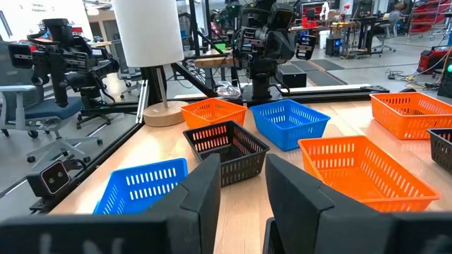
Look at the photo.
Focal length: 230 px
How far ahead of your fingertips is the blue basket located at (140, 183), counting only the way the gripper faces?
approximately 205 mm
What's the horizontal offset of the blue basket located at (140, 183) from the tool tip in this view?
left by 143 mm
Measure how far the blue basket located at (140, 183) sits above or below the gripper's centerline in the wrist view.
down by 151 mm
